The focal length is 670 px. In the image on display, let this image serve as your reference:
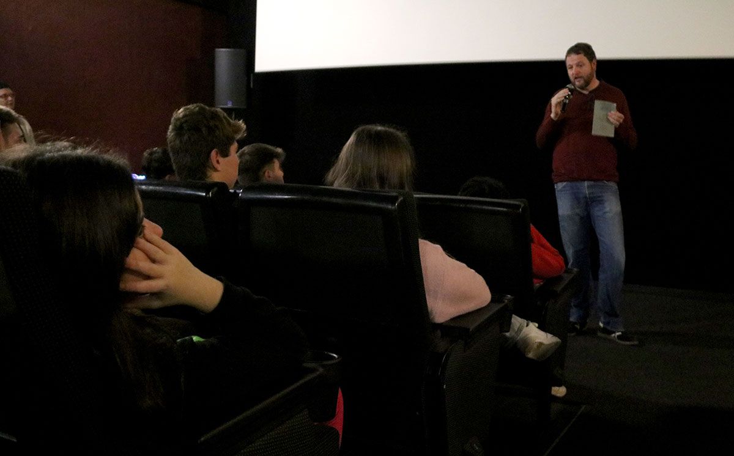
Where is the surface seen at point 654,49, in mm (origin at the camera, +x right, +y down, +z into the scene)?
(1774, -1101, 4121)

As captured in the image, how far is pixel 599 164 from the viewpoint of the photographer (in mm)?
3576

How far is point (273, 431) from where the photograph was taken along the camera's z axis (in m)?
1.00

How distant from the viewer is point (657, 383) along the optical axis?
113 inches

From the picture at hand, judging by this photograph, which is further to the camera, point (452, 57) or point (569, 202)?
point (452, 57)

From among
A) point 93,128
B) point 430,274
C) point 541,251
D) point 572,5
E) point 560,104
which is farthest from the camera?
point 93,128

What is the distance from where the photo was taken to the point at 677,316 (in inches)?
160

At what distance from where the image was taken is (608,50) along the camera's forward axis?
13.9 ft

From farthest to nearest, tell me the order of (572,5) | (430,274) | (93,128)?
(93,128)
(572,5)
(430,274)

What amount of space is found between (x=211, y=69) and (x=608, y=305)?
4125mm

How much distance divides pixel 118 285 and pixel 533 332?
1.37 m

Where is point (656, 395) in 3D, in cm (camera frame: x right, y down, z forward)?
(118, 68, 273)

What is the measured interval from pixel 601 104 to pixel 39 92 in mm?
3711

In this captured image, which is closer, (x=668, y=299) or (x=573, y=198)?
(x=573, y=198)

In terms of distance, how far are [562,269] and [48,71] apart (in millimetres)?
3996

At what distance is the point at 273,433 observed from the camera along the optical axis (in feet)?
3.28

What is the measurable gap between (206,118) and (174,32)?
3.86 m

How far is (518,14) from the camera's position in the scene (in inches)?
175

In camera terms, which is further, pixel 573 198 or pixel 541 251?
pixel 573 198

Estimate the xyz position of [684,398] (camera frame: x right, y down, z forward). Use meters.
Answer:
(1.29, 0.69, 2.71)

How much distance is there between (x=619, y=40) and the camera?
4203 millimetres

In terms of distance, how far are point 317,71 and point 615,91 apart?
2.65 metres

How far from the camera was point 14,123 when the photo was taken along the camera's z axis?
7.34ft
